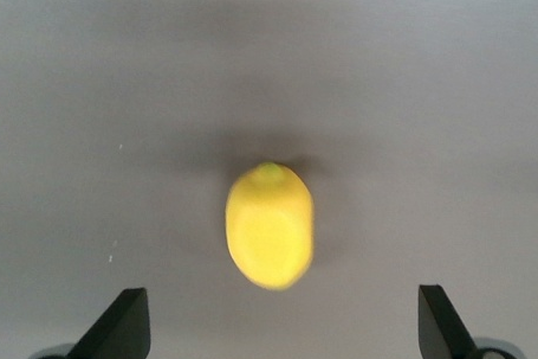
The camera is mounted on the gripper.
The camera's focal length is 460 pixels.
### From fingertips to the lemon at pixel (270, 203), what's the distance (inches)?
~5.0 in

